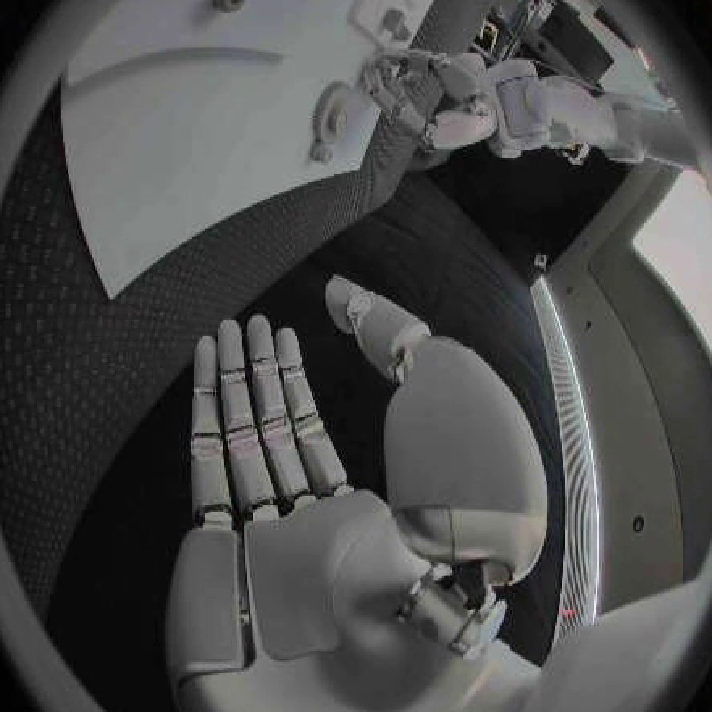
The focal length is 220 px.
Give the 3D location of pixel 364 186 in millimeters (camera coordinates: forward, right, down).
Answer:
(428, 18, -302)

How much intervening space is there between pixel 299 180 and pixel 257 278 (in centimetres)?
11.8

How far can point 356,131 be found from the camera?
25.0 cm

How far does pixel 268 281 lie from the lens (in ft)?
1.008

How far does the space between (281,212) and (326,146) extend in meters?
0.085

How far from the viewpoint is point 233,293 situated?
24.0 centimetres

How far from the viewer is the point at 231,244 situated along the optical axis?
194 mm

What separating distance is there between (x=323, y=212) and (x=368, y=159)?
13.3cm

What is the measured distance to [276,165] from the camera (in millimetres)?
176

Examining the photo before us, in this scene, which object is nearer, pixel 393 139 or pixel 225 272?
pixel 225 272

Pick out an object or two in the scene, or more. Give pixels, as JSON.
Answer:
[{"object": "flat white rectangular task board", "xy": [183, 160]}]

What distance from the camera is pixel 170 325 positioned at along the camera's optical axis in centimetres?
16.4

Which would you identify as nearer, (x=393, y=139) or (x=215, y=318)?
(x=215, y=318)

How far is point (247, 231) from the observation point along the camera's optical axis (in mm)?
205

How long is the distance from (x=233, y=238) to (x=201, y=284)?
0.165 feet

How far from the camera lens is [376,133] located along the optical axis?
30.8 cm

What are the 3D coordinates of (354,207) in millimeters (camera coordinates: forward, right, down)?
(457, -4, -274)
